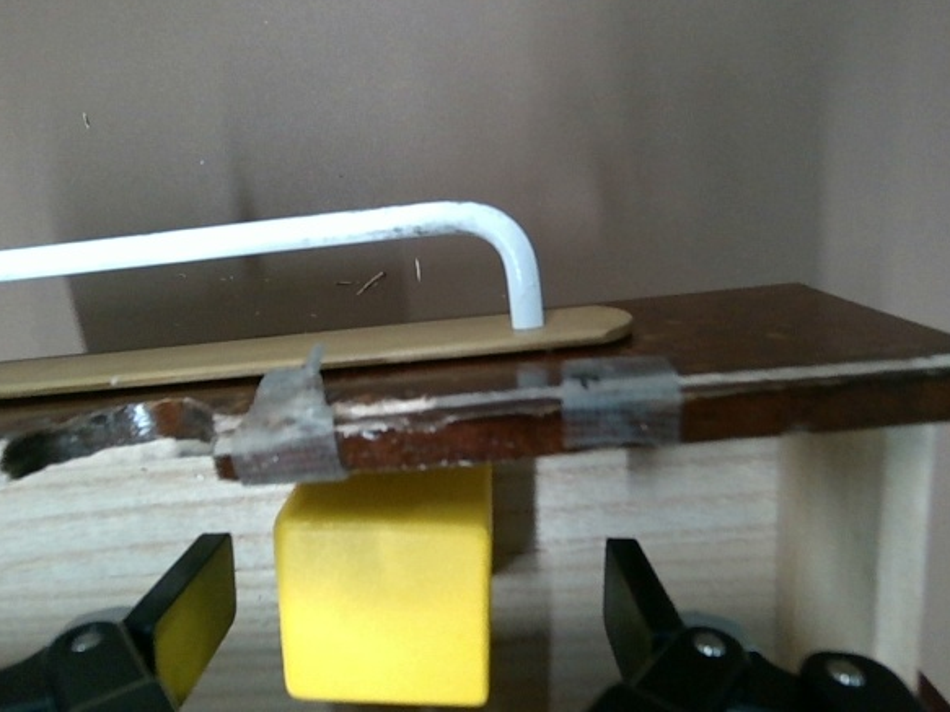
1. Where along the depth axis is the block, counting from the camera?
approximately 14.4 cm
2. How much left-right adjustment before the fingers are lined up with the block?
left by 0.9 cm
